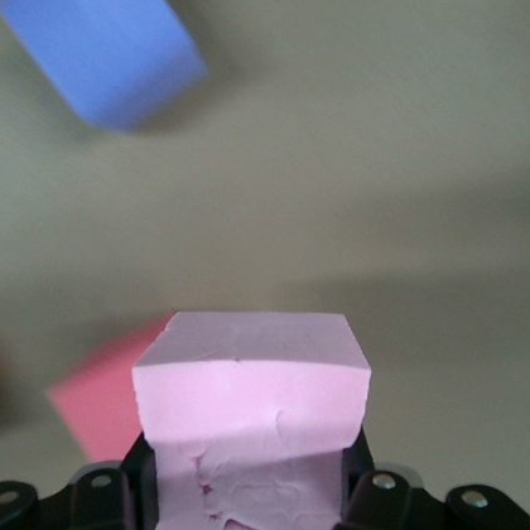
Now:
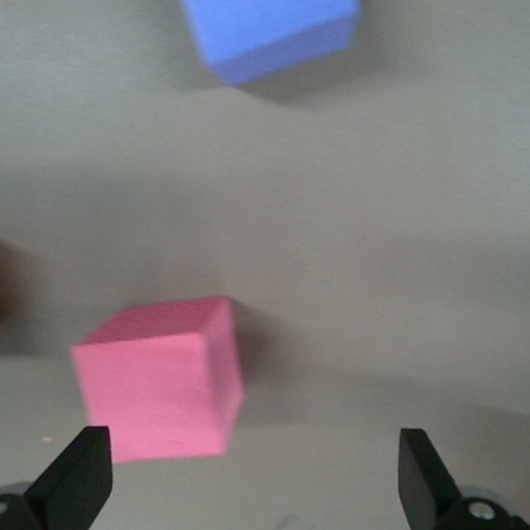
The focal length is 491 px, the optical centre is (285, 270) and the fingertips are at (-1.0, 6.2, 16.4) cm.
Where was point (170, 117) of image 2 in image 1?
[75, 175]
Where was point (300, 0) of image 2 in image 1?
[146, 51]
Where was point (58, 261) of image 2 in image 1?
[19, 332]
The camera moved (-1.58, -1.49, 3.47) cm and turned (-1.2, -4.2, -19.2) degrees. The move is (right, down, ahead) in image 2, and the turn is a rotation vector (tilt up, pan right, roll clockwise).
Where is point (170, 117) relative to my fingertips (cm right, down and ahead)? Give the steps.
Same point in image 1: (75, 175)
Lens distortion: small, but the parallax is too slight for a reliable depth
Depth by eye ≈ 24.7 cm
Right of the camera = (x - centre x) * depth / focal length = (170 - 285) * 24.7 / 491 = -5.8 cm
Down from the camera = (y - centre y) * depth / focal length = (117 - 270) * 24.7 / 491 = -7.7 cm
Offset = (right, down, depth) - fingertips = (-5.8, -7.7, 24.7) - (-1.0, 6.2, 16.4) = (-4.8, -13.9, 8.3) cm
Would the fingertips close on that exact spot? no
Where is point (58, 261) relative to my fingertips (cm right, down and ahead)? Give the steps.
Same point in image 1: (19, 332)
Lens distortion: small
With the camera's turn undone = (19, 332) rotated by (1.2, 4.2, 19.2) degrees = (60, 238)
Disparity in y = 238 - 261 = -23 px
Pixels from centre = 238 - 270 = -32 px
Depth = (focal length * move down - pixels from centre * move ahead) / disparity = (491 * (-1.49) - (-32) * 3.47) / (-23) = (-731.59 - (-111.04)) / (-23) = -620.55 / (-23) = 27.0 cm
Right of the camera = (x - centre x) * depth / focal length = (58 - 285) * 27.0 / 491 = -12.5 cm
Down from the camera = (y - centre y) * depth / focal length = (261 - 270) * 27.0 / 491 = -0.5 cm
Offset = (right, down, depth) - fingertips = (-12.5, -0.5, 27.0) - (-1.0, 6.2, 16.4) = (-11.5, -6.7, 10.6) cm
Would the fingertips close on that exact spot? no
